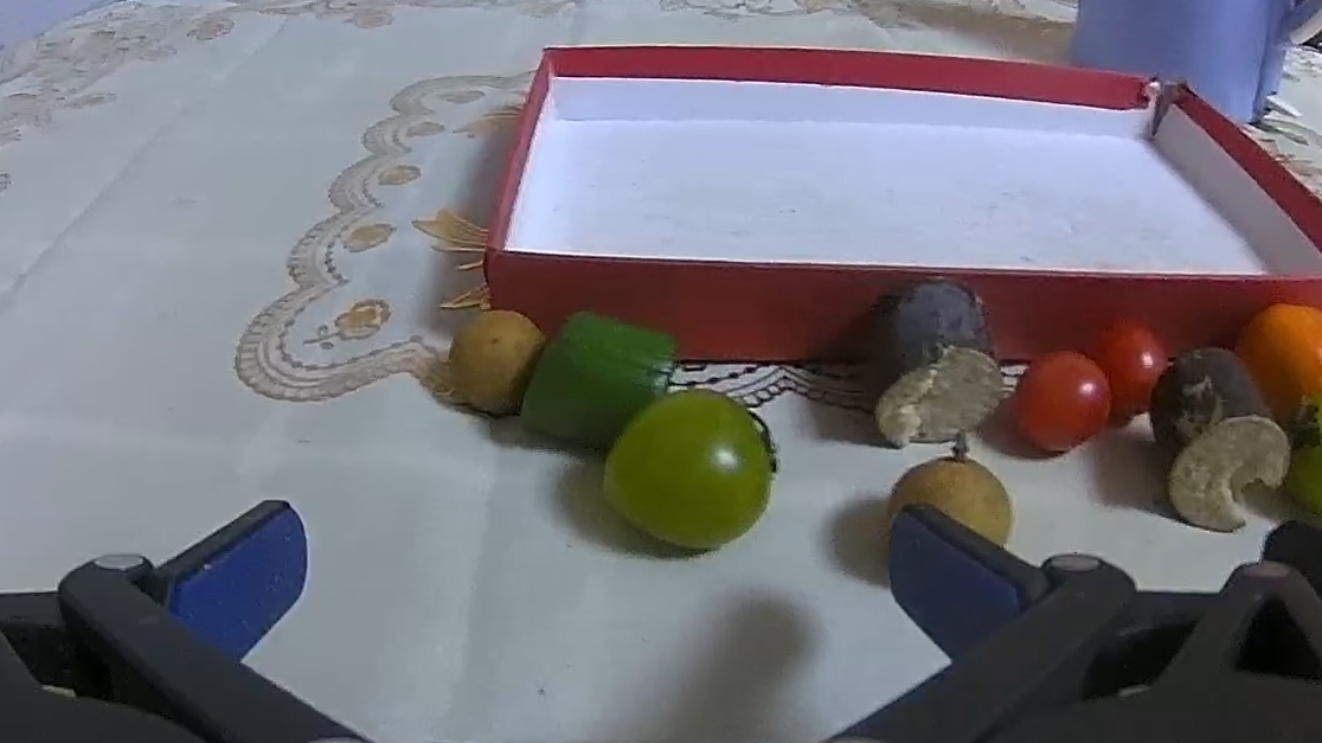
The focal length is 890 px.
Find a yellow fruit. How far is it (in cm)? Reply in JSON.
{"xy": [500, 344], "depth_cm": 21.9}
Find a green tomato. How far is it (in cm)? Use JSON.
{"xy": [691, 467], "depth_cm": 17.7}
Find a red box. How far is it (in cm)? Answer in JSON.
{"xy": [737, 199], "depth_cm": 32.8}
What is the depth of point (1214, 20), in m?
0.416
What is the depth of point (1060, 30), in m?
0.587
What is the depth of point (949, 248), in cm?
29.7
